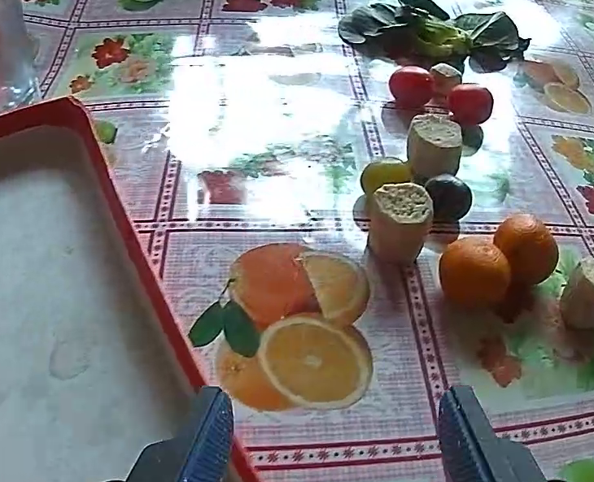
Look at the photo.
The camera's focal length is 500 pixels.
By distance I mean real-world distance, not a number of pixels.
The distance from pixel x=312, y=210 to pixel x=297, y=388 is 10.5 centimetres.
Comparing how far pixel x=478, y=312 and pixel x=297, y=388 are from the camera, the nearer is pixel x=297, y=388.
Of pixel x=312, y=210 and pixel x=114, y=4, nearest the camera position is pixel x=312, y=210.
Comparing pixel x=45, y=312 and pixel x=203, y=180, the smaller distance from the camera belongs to pixel x=45, y=312.
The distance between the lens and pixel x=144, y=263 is 20.4 centimetres.
